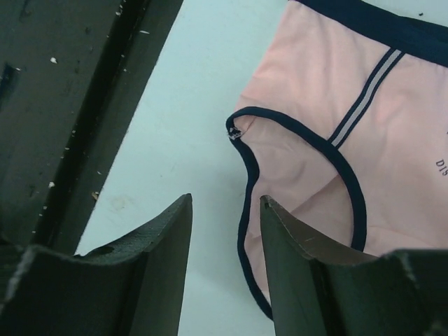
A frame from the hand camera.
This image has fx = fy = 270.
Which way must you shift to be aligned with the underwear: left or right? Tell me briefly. For the underwear, it's right.
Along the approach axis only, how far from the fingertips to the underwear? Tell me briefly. About 53 mm along the axis.
